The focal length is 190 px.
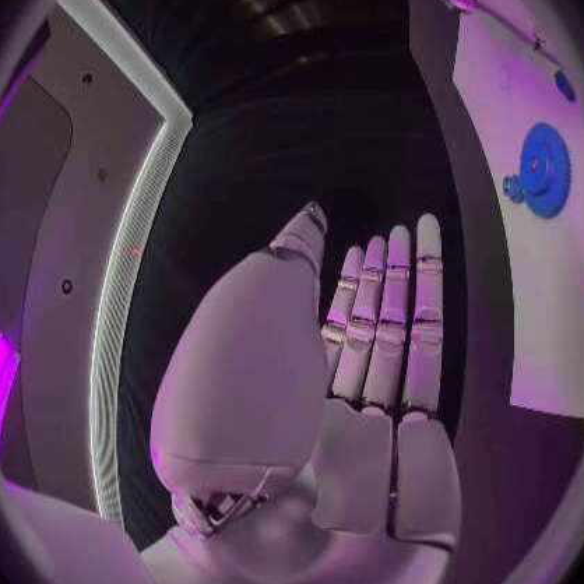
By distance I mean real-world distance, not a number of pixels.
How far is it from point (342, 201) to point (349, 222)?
76 millimetres

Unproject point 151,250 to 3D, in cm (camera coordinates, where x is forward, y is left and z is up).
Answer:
(102.1, 92.7, 21.1)

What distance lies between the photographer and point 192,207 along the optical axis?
932mm

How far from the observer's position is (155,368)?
792mm

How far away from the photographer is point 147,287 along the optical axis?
957mm

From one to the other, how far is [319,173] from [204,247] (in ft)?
1.91

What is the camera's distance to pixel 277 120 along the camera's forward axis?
2.683 feet

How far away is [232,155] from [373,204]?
76.8cm

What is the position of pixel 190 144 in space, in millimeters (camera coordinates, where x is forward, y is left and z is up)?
(1120, 766, 884)

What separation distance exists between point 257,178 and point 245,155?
0.586ft

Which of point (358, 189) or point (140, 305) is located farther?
point (140, 305)

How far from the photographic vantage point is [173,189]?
1.07 metres

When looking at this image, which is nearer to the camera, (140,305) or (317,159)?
(317,159)

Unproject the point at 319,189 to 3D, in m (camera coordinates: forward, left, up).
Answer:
(0.671, -0.104, 0.315)

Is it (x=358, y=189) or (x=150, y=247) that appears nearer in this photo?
(x=358, y=189)

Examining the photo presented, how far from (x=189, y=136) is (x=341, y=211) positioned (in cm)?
137.4

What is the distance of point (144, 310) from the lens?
92.2cm

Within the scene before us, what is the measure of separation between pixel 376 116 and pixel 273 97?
2.063 feet

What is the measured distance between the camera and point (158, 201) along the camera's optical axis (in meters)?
1.11

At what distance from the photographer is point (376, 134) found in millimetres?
608

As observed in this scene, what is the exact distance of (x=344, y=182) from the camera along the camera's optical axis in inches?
25.04
